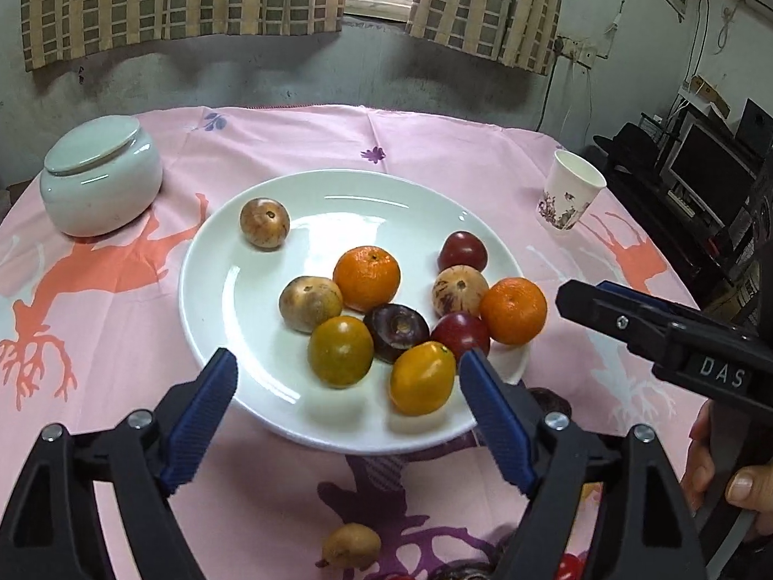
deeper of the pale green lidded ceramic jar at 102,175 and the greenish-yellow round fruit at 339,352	The pale green lidded ceramic jar.
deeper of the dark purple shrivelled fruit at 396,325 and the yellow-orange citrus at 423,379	The dark purple shrivelled fruit.
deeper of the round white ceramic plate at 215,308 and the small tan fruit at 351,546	The round white ceramic plate.
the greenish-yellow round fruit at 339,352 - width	4 cm.
